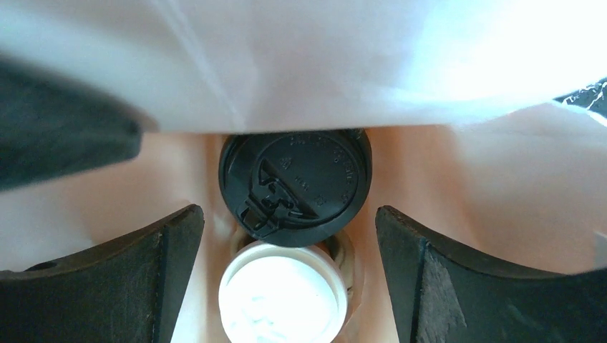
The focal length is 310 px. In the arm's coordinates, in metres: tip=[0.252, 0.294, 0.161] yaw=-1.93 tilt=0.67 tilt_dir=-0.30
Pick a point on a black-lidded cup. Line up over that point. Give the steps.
Black-lidded cup: at (295, 188)
Where the gripper would land: (287, 211)
Error right in the picture ≈ 0.004 m
Error up in the picture ≈ 0.012 m
Picture right, in the arm's axes = (cos(yaw), sin(yaw)) = (cos(-1.93), sin(-1.93)) = (-0.352, -0.936)
Picture up, in the arm's axes = (-sin(yaw), cos(yaw)) = (0.936, -0.352)
Move = error right · picture right + error up · picture up = 0.004 · (-0.352, -0.936) + 0.012 · (0.936, -0.352) = (0.010, -0.008) m
Goal = tip + move = (0.252, 0.294) + (0.010, -0.008) = (0.262, 0.286) m
Distance to move = √(0.010² + (-0.008)²) = 0.013 m
Already lined up (within 0.02 m)? 0.013 < 0.02, so yes
